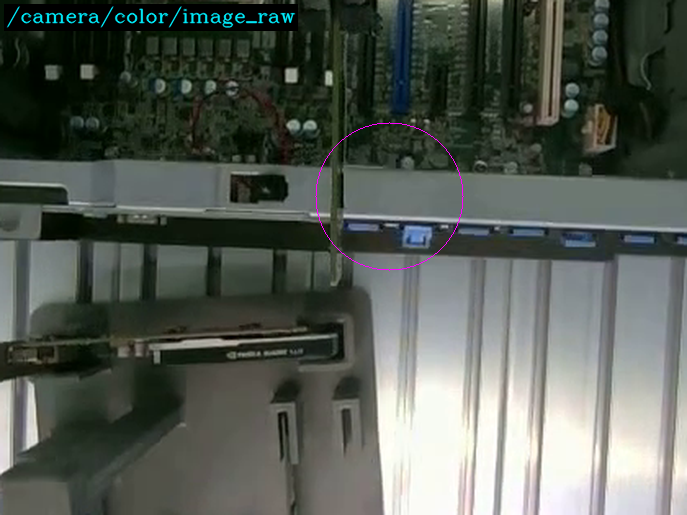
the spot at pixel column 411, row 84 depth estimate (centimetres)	36.3
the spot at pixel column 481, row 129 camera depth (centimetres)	36.2
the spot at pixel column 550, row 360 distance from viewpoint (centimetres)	38.1
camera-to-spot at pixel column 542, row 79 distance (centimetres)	34.8
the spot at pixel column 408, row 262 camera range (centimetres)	38.5
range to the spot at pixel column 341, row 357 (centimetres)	35.0
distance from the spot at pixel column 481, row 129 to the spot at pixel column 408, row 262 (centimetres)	8.8
